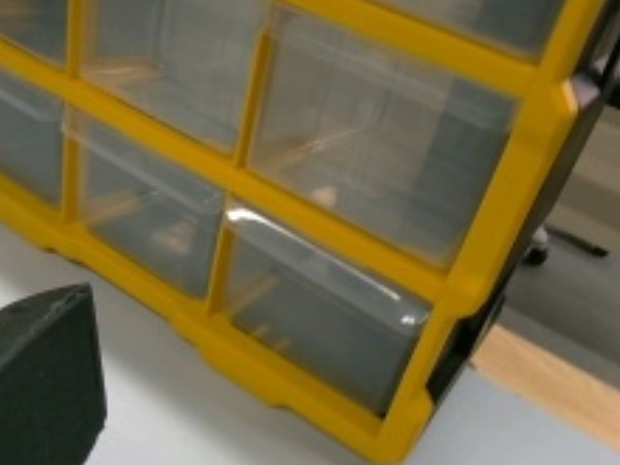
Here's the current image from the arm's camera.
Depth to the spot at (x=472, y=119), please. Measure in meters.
The spot at (x=472, y=119) sits about 0.228 meters away.
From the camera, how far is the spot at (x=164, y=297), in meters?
0.364 meters or so.
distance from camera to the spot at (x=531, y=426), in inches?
14.6 inches.
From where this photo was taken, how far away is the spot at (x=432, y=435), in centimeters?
Its depth is about 34.7 centimeters.
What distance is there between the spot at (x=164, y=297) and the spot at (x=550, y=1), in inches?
10.1 inches
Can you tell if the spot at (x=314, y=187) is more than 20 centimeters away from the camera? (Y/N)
Y
